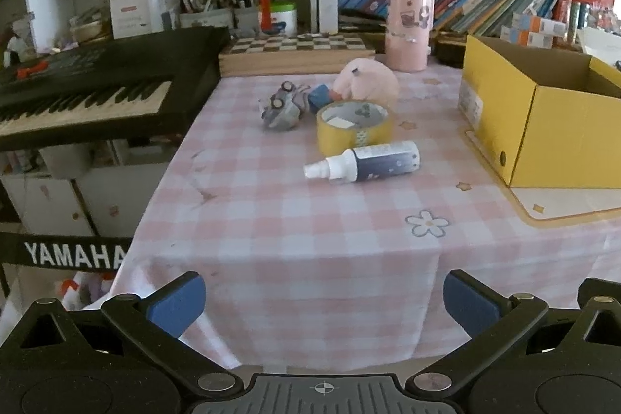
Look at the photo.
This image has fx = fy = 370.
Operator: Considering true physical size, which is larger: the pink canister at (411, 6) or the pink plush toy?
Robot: The pink canister
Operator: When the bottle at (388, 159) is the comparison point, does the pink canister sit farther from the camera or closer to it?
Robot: Farther
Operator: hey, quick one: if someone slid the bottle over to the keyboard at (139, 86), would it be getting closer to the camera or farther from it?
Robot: Farther
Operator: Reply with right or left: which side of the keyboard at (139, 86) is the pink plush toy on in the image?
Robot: Right
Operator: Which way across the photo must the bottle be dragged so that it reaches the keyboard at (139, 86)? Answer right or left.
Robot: Left
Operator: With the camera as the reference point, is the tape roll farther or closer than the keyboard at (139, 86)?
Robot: Closer
